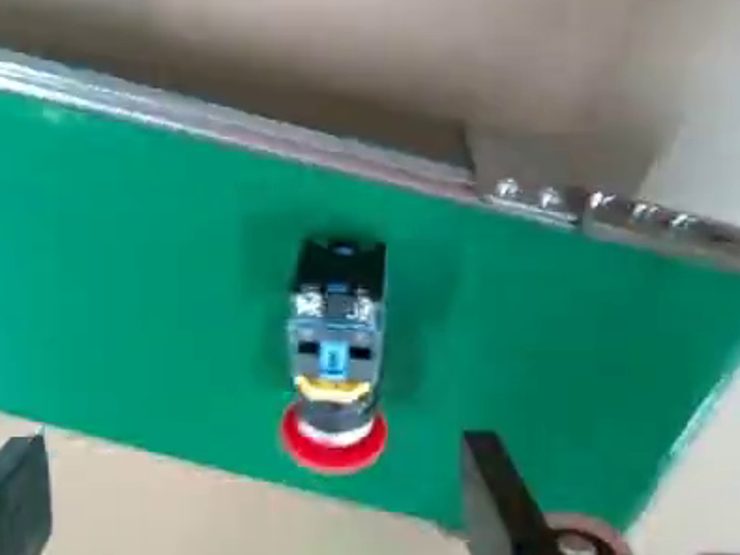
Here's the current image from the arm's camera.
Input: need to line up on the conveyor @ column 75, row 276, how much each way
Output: I'd say 7.5 cm left and 0.8 cm up.
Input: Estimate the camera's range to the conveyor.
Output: About 26.8 cm from the camera.
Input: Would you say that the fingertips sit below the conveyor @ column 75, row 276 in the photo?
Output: Yes.
